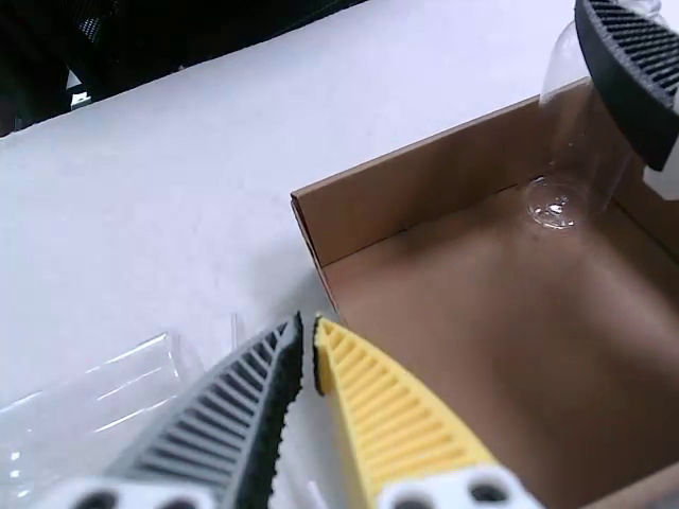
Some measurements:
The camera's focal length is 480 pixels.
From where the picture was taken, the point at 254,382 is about 10.6 centimetres away.
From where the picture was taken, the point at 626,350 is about 22.9 centimetres away.
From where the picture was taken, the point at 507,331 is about 23.8 centimetres away.
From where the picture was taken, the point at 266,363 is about 11.4 centimetres away.
